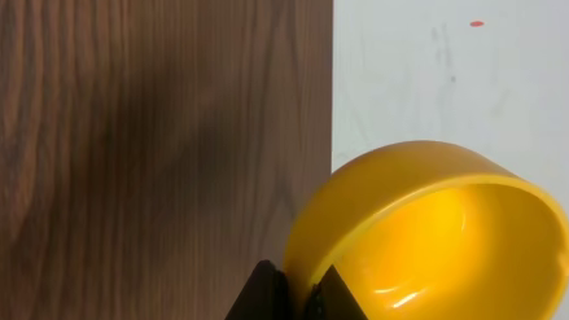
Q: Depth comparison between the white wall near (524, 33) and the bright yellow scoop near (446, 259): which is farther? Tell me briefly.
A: The white wall is further away.
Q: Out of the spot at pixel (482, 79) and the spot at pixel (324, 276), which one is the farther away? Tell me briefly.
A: the spot at pixel (482, 79)
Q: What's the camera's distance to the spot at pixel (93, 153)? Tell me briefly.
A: It's about 28.9 cm away.
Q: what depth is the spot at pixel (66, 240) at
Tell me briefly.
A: 28.1 cm.
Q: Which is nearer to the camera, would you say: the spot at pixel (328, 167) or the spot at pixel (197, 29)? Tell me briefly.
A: The spot at pixel (197, 29), I think.
